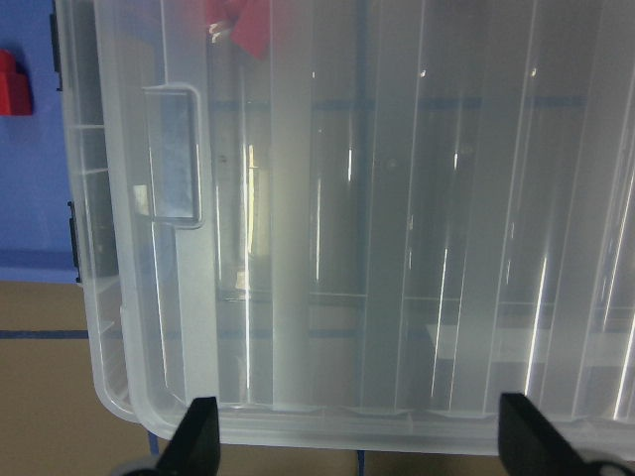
Measured in 3D, the distance from the point at (41,240) to the point at (23,195) is 4.7 cm.
In camera coordinates, the point at (31,442) has a depth of 53.4 cm.
The picture puts the point at (34,17) at a depth of 41.4 cm.
The range from the camera to the point at (41,240) is 46.7 cm.
Of the point at (23,195) and the point at (73,438), the one in front from the camera's view is the point at (23,195).
The range from the camera to the point at (17,298) is 48.7 cm.
